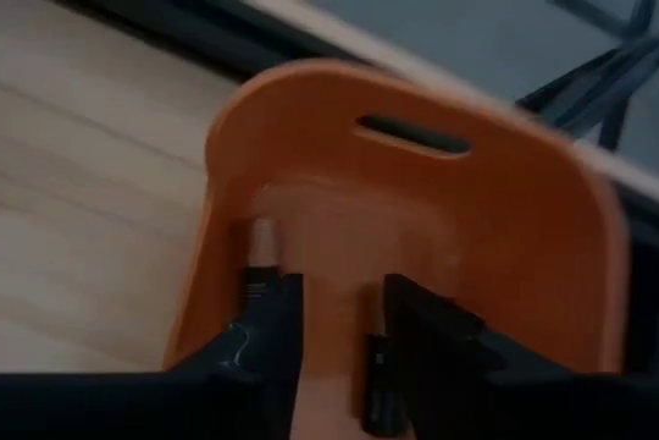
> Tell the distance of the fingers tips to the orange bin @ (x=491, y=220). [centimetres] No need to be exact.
That's about 6 cm.
